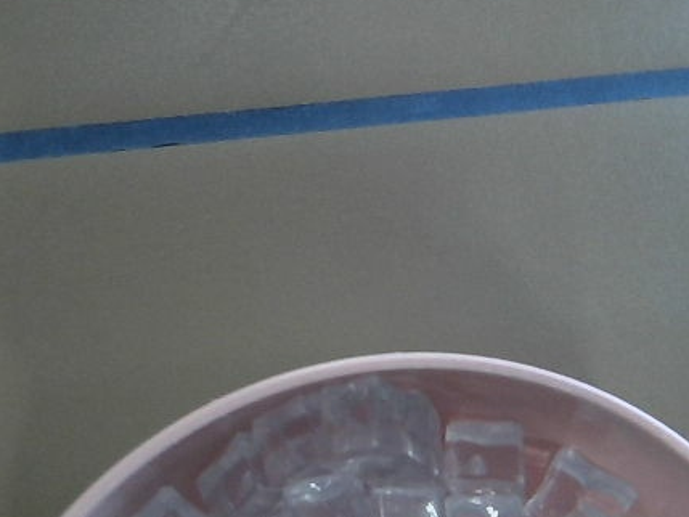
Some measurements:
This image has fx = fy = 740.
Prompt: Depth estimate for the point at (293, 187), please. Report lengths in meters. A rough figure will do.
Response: approximately 0.26 m

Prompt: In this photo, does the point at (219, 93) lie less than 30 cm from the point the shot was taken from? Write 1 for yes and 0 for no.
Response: 1

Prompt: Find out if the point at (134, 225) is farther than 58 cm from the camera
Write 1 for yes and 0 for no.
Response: 0

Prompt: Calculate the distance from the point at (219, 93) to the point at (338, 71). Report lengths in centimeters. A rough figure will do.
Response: approximately 4 cm

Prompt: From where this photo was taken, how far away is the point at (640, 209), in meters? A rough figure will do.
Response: approximately 0.27 m

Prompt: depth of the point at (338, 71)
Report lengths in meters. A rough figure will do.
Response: approximately 0.26 m

